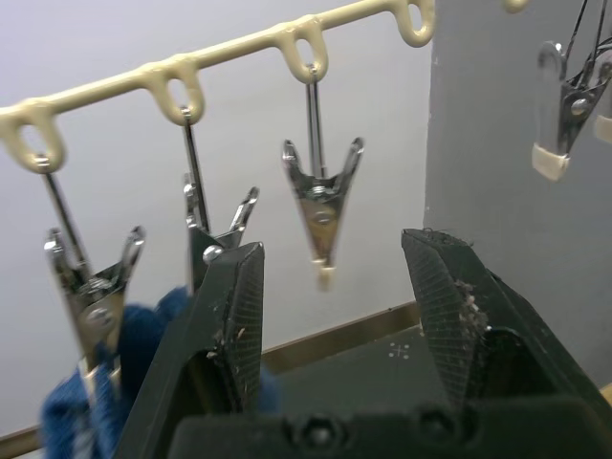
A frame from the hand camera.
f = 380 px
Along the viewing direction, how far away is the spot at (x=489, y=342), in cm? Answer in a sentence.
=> The depth of the spot at (x=489, y=342) is 6.4 centimeters.
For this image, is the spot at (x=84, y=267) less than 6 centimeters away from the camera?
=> no
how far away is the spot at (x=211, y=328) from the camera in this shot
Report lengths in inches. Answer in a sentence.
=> Seen from the camera, the spot at (x=211, y=328) lies at a depth of 2.7 inches.
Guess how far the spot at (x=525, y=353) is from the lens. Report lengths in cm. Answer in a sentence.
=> Relative to the camera, the spot at (x=525, y=353) sits at a depth of 6.2 centimeters.
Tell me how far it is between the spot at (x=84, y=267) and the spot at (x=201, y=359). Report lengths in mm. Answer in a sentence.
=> The distance separating the spot at (x=84, y=267) and the spot at (x=201, y=359) is roughly 115 millimeters.
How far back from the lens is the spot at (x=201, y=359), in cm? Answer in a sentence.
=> In this image, the depth of the spot at (x=201, y=359) is roughly 6.4 centimeters.
